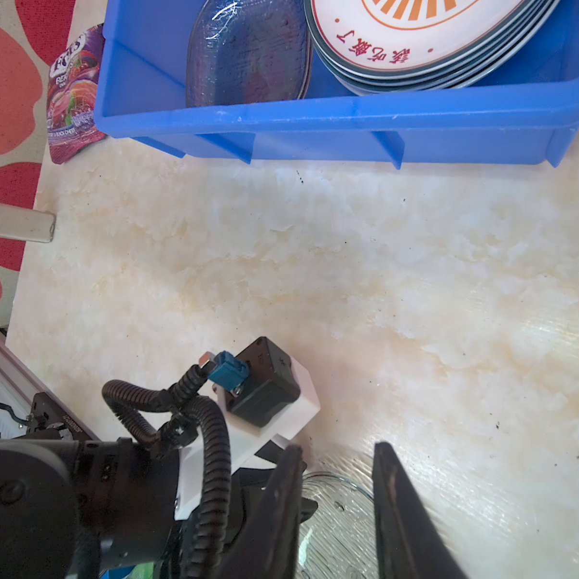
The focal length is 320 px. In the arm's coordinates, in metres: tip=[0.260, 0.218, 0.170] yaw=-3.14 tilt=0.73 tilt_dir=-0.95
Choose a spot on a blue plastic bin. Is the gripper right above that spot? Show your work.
Blue plastic bin: pixel (369, 125)
Spot straight below the gripper: (332, 461)
Offset right in the image ≈ -0.010 m (measured parallel to the ground, though from here the point appears right of the landing spot)
Offset up in the image ≈ 0.132 m
Image right, in the arm's axes = (cos(yaw), sin(yaw)) = (cos(-3.14), sin(-3.14)) = (-1.000, -0.002)
Image up, in the arm's axes = (-sin(yaw), cos(yaw)) = (0.002, -1.000)
Move = offset right · image right + offset up · image up = -0.010 · (-1.000, -0.002) + 0.132 · (0.002, -1.000) = (0.010, -0.132) m
Target = tip + move = (0.260, 0.218) + (0.010, -0.132) = (0.270, 0.086) m
Length of the move = √(0.010² + (-0.132)²) = 0.132 m
Lined up (within 0.02 m)? 0.132 ≥ 0.02, so no
